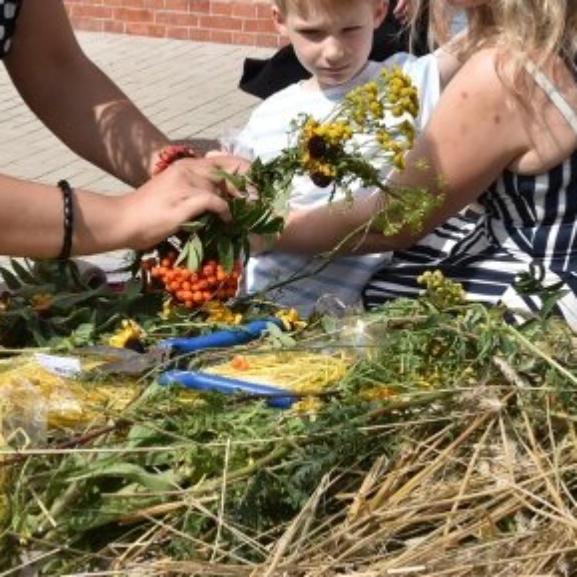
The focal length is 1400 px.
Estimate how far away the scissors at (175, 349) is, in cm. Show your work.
Opposite edges: (97, 367), (280, 325)
True size parallel to the image plane ≈ 24.0 cm
Size in pixels = √((280 − 97)² + (367 − 325)²) = 188 px
Distance from the camera = focal length × true size ÷ size in pixels = 1400 × 24.0 ÷ 188 = 178.7 cm
